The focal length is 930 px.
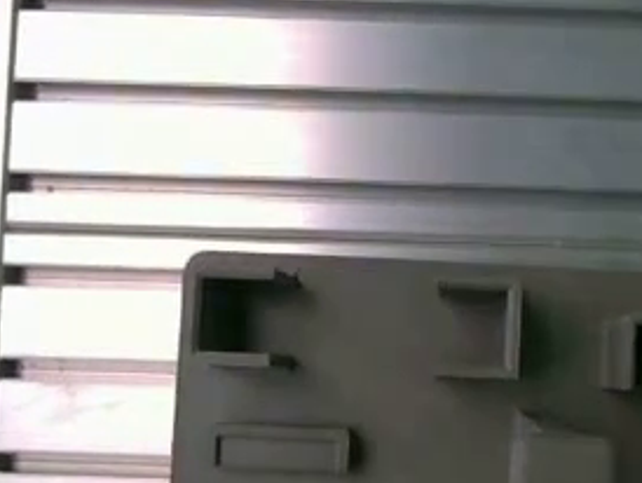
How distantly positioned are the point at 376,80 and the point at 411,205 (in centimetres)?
5.6

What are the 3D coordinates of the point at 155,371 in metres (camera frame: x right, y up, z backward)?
(-0.069, -0.056, -0.410)

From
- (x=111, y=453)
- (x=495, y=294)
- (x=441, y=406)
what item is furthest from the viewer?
(x=111, y=453)

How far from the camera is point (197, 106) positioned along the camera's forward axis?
1.385 ft

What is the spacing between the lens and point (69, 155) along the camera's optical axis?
429mm

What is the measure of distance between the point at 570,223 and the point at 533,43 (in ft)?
0.263

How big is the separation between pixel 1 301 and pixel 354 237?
155mm

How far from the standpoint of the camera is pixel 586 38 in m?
0.398

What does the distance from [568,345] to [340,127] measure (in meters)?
0.135

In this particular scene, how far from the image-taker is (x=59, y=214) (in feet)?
1.400

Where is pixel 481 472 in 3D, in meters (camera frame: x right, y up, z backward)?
(0.066, -0.095, -0.374)

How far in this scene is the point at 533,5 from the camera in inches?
15.89

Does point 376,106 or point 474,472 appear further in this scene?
point 376,106

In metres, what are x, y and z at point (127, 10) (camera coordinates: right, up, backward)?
(-0.082, 0.099, -0.433)

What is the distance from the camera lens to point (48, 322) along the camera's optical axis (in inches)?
16.56

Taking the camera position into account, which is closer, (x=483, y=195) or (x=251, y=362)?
(x=251, y=362)

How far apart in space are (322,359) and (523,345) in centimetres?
8.4

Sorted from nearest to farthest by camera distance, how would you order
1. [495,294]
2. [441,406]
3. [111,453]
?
[495,294], [441,406], [111,453]

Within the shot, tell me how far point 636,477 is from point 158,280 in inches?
8.63

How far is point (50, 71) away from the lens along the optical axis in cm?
43.5

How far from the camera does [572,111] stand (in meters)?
0.396

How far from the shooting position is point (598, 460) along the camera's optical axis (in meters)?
0.235
